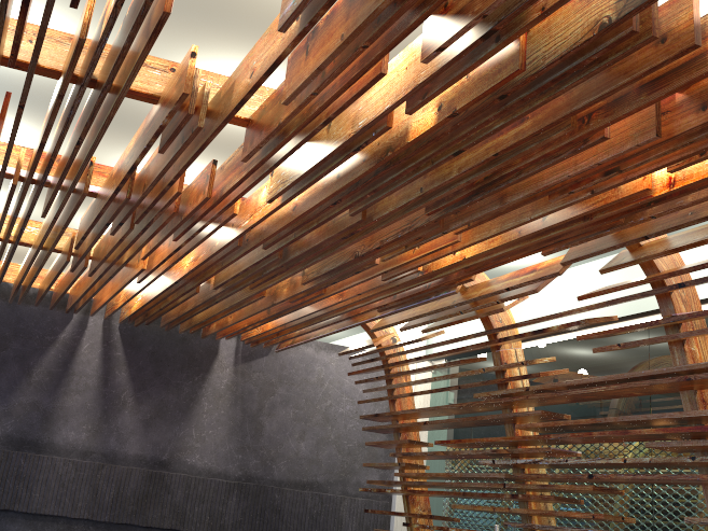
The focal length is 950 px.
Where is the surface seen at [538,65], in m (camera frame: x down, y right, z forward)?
(-0.65, 0.60, 3.03)

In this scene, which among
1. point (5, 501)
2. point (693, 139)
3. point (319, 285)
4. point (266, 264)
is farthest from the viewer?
point (5, 501)

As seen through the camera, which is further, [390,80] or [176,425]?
[176,425]

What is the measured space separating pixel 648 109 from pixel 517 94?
558 millimetres

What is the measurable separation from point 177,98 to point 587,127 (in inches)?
60.8

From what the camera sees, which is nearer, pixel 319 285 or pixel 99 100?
pixel 99 100

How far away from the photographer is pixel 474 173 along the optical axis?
405 cm

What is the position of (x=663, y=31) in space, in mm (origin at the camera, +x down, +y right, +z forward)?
(-725, 967, 2901)

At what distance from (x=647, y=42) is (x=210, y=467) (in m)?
6.84

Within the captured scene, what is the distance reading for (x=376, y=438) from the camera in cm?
948

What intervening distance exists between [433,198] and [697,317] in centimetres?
133

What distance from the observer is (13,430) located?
818cm

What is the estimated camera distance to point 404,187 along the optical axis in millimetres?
4529

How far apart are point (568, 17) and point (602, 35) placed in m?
0.19

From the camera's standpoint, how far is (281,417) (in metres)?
9.14

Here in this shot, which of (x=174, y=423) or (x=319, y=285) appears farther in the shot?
(x=174, y=423)

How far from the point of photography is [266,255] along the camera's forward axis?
5.71 meters

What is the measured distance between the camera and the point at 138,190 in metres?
4.99

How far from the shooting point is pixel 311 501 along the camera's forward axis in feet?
29.8

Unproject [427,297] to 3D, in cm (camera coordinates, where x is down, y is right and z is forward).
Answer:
(20, 48, 640)

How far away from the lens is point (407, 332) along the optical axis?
9769 millimetres

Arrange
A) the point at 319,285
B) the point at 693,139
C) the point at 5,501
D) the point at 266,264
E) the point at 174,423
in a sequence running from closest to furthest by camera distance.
1. the point at 693,139
2. the point at 266,264
3. the point at 319,285
4. the point at 5,501
5. the point at 174,423

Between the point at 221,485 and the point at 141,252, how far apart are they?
2.98 metres
